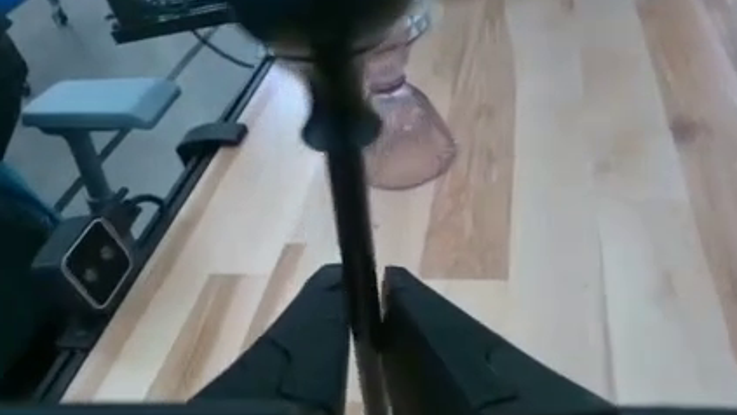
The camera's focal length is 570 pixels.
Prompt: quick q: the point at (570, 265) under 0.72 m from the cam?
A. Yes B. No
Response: A

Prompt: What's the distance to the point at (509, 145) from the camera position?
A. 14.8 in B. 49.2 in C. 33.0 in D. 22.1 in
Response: A

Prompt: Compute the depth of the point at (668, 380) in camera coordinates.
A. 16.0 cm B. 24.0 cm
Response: B

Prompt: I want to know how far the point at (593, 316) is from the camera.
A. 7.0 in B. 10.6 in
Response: B

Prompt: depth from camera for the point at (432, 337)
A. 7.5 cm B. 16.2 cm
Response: A

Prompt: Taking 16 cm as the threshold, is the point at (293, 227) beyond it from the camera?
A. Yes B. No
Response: A

